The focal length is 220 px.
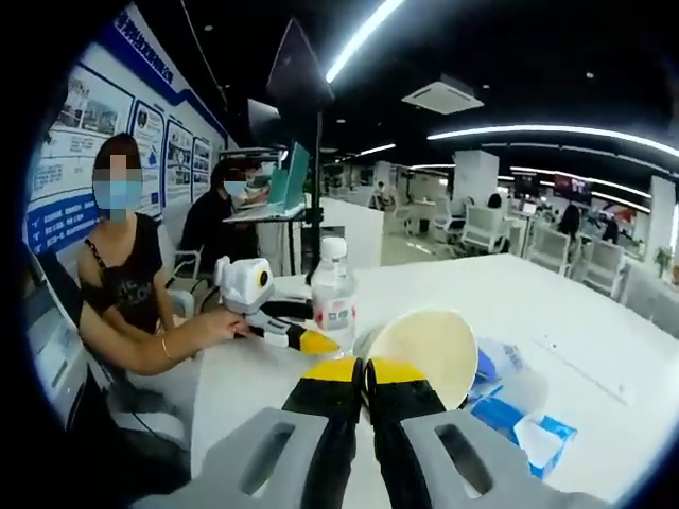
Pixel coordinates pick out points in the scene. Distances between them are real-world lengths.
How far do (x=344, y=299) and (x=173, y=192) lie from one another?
10.110 feet

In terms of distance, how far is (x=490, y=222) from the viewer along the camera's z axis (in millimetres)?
2545

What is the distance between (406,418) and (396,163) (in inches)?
208.09

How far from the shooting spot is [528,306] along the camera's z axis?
1.521ft

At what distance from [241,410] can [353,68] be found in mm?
3480

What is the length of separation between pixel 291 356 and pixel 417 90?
3.397m

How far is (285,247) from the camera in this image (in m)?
1.771

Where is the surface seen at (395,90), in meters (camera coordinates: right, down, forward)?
(0.544, -2.646, 2.807)

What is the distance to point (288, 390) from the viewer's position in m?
0.245

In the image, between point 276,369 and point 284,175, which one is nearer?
point 276,369

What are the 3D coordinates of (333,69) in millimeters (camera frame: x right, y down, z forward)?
(-347, -2418, 2114)

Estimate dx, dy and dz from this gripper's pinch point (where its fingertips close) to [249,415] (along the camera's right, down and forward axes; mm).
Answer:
(-143, 132, 68)

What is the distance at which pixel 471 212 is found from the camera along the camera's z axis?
106.89 inches

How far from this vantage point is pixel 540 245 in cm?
184.5

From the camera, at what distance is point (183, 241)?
1.320 m

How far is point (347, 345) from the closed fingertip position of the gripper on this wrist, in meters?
0.184

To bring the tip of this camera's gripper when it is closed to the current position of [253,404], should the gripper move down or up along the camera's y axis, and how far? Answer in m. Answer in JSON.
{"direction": "down", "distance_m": 0.127}

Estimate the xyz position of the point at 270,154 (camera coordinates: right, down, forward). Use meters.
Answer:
(-1.937, -2.220, 4.168)

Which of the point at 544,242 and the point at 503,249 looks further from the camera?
the point at 503,249

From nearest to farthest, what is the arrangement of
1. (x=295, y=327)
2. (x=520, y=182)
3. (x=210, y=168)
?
1. (x=295, y=327)
2. (x=520, y=182)
3. (x=210, y=168)

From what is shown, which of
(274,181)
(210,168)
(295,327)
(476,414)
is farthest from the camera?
(210,168)

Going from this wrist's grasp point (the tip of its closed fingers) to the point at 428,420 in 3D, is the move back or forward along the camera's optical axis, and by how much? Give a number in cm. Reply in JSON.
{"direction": "back", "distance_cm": 7.1}

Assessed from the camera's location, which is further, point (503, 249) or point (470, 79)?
point (503, 249)

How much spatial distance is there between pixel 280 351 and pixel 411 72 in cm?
338.1

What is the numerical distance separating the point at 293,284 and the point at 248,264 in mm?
280

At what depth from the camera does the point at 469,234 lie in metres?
2.784

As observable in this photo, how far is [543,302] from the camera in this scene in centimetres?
47.7
